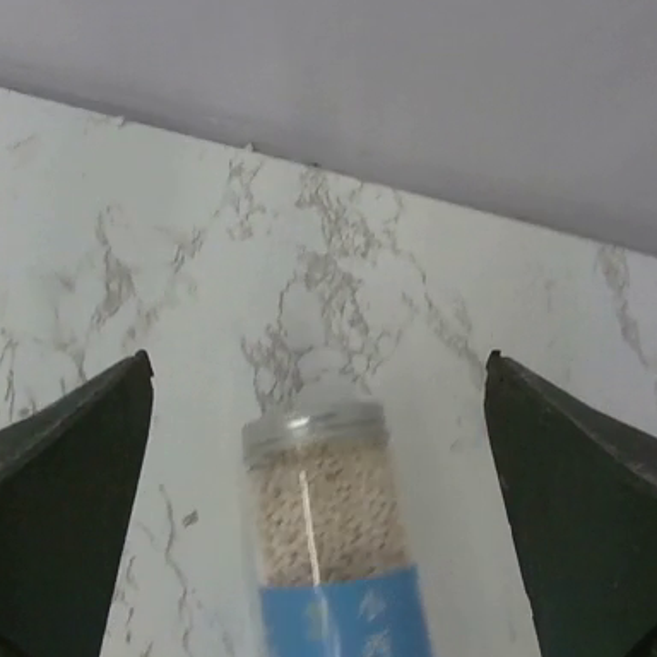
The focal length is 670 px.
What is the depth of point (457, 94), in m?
0.30
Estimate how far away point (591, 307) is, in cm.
35.5
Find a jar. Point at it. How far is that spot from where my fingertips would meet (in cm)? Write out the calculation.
Where the fingertips would meet: at (316, 373), depth ~ 14.9 cm
Jar: at (341, 611), depth ~ 23.0 cm
Ahead = object depth - fingertip depth = 23.0 - 14.9 = 8.1 cm
Right of the fingertips ~ 0.7 cm
Down from the fingertips ~ 9.4 cm
Total distance = sqrt(ahead**2 + right**2 + down**2) = sqrt(8.1**2 + 0.7**2 + 9.4**2) = 12.4 cm
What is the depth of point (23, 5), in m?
0.28
